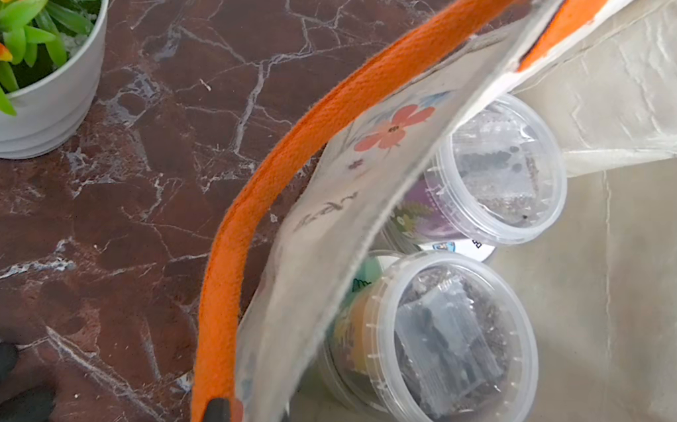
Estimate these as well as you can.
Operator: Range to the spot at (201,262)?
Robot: 30.0 centimeters
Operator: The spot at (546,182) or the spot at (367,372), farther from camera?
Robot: the spot at (546,182)
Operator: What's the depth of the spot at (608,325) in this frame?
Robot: 29.7 centimeters
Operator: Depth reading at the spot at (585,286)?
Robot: 30.8 centimeters
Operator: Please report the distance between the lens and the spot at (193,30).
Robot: 33.8 centimeters
